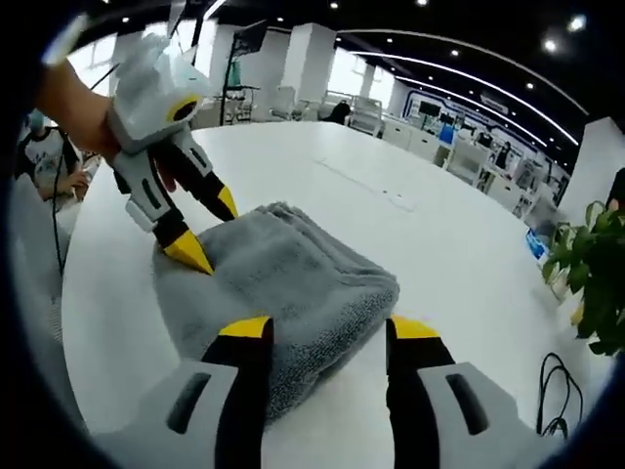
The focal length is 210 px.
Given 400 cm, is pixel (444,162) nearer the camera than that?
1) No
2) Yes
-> 2)
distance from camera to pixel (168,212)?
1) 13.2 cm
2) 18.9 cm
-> 1)
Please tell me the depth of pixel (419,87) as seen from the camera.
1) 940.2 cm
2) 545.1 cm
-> 2)
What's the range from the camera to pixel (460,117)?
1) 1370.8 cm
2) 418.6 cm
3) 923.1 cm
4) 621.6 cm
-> 2)
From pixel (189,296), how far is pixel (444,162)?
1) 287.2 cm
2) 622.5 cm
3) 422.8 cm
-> 1)
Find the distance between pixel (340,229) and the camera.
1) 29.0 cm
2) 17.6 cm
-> 1)
